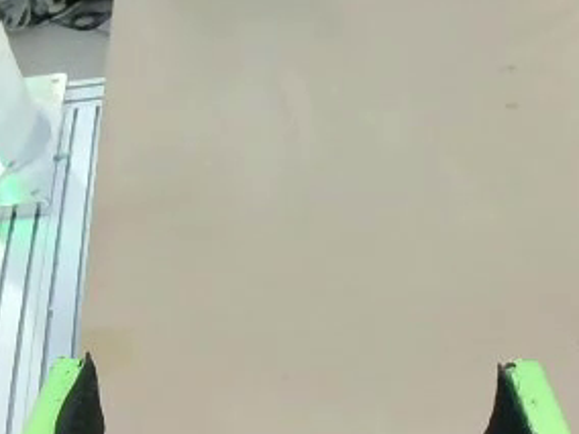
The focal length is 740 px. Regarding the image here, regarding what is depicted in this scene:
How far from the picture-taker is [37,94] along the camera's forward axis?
95.0 centimetres

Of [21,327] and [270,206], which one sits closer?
[270,206]

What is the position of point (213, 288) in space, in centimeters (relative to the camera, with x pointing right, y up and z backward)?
(-6.1, -5.7, -58.9)

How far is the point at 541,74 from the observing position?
0.741m

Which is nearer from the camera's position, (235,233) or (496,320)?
(496,320)

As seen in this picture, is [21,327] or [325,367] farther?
[21,327]

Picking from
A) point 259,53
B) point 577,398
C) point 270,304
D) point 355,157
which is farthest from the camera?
point 259,53

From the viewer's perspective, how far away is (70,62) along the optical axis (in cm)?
219.6

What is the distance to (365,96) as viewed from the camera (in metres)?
0.727

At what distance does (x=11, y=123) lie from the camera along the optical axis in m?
0.834

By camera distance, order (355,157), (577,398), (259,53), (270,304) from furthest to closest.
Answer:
(259,53) → (355,157) → (270,304) → (577,398)

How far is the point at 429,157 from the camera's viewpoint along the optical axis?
671 millimetres

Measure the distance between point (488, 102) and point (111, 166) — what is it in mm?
373

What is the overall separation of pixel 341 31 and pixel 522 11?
0.219 m

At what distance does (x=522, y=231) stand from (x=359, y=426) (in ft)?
0.737

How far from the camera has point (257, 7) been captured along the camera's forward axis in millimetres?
839

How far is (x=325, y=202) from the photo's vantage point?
0.643 metres

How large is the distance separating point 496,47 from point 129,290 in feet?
1.528

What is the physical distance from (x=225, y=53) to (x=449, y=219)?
0.315 m

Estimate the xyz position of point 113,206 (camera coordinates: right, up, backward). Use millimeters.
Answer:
(-157, 8, -649)

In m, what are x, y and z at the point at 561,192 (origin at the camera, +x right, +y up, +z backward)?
(0.244, 0.019, -0.635)

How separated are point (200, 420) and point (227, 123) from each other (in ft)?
1.014

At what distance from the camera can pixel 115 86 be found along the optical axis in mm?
759
